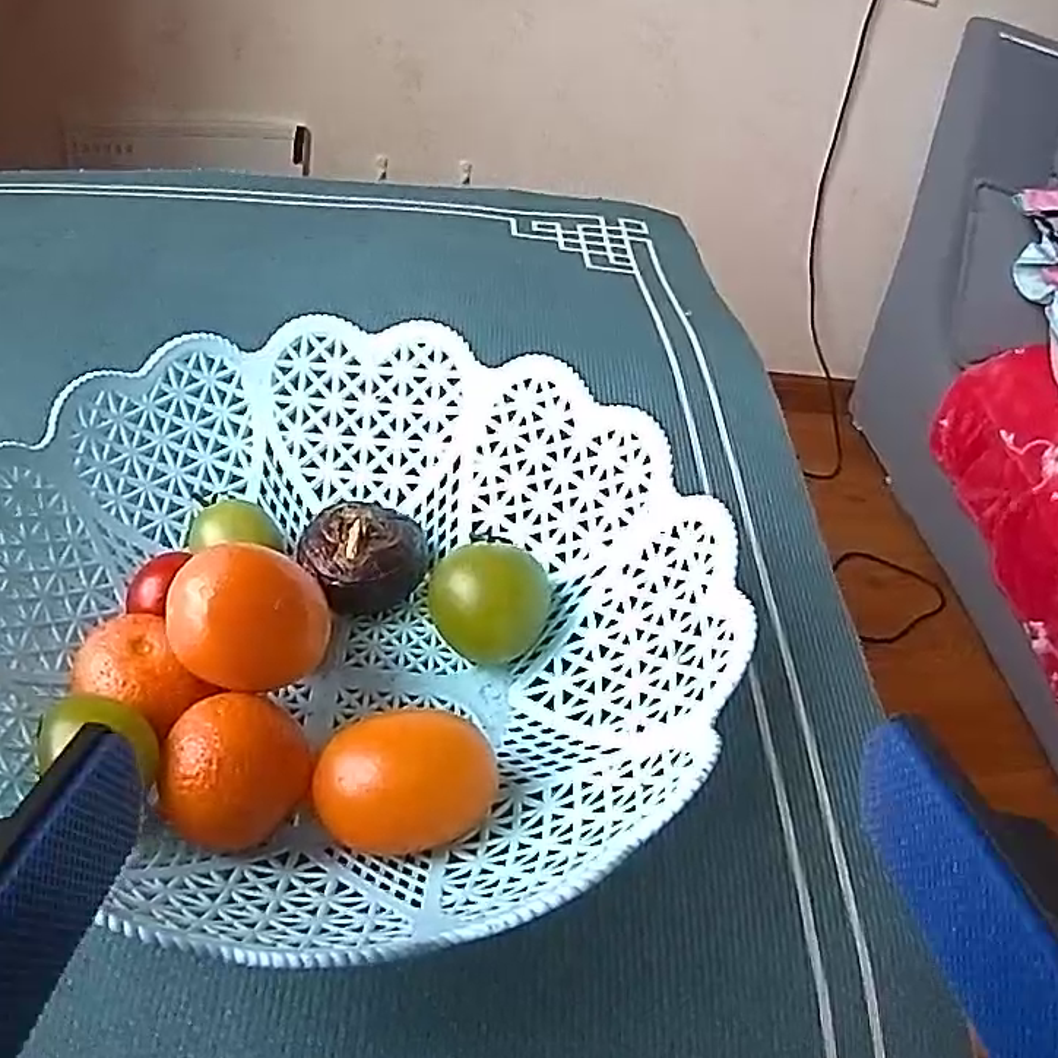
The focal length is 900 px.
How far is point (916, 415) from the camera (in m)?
1.54
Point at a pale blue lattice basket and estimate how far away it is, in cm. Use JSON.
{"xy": [601, 729], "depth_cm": 22.4}
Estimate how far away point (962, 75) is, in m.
1.35
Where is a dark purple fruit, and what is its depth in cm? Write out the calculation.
Pixel: (366, 557)
Edge pixels: (329, 507), (401, 604)
Size in the image = sqrt((401 - 329)^2 + (604 - 507)^2) = 121 px
Real size: about 3.6 cm
Depth = focal length * real size / size in the image = 900 * 3.6 / 121 = 26.8 cm
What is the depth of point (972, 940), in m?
0.08
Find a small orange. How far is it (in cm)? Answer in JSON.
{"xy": [236, 769], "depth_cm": 18.6}
